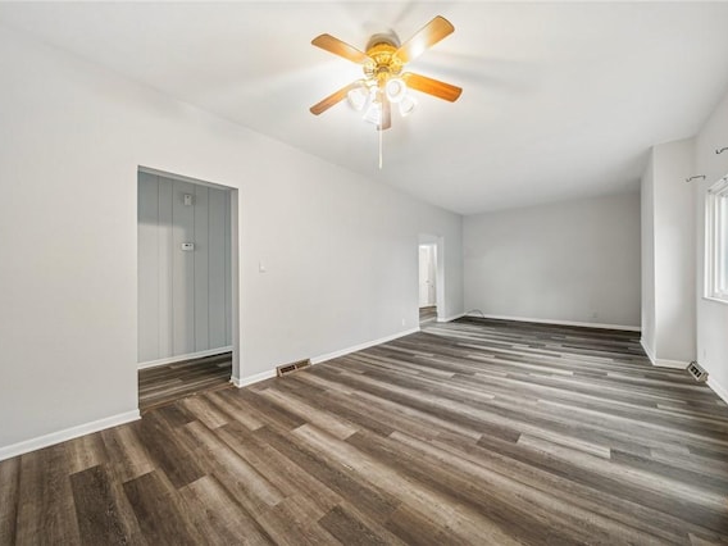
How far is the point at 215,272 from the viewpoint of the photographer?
4.24 m

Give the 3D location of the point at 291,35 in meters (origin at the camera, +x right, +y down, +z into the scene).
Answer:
(-0.46, -1.52, 1.81)

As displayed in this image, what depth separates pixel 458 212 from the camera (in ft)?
23.0

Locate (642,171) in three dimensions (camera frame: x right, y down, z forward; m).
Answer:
(4.23, -1.54, 4.11)

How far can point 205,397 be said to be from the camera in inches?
107

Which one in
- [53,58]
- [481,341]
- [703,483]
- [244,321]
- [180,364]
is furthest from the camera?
[481,341]

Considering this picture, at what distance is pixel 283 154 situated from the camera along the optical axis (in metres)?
3.37

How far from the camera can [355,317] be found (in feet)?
14.2

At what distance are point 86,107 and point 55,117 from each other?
203mm

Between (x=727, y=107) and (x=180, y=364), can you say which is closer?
(x=727, y=107)

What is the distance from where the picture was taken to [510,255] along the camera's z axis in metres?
6.79

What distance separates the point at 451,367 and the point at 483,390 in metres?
0.71

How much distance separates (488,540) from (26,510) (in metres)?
2.25

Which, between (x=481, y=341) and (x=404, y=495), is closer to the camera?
(x=404, y=495)

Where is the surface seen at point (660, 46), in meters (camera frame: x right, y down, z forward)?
(1.96, -1.49, 1.79)

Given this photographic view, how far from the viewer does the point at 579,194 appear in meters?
5.41

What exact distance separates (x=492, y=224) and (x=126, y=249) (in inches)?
279

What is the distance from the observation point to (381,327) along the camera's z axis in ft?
15.7

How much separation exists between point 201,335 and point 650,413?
5074 millimetres

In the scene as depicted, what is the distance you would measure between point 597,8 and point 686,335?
3746 mm

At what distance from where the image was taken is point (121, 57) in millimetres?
2058

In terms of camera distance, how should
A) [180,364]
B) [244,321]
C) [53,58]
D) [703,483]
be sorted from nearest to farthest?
[703,483], [53,58], [244,321], [180,364]

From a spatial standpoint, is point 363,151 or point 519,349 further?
point 519,349
